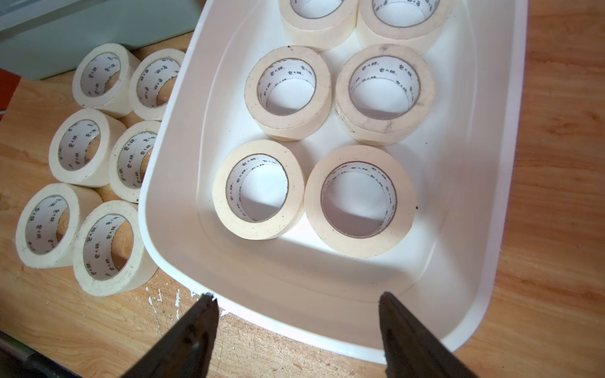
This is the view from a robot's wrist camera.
**Question:** How far is the roll at (293, 62) from the end effector fingertips?
A: 117 mm
B: 509 mm
C: 244 mm
D: 1061 mm
**Answer:** C: 244 mm

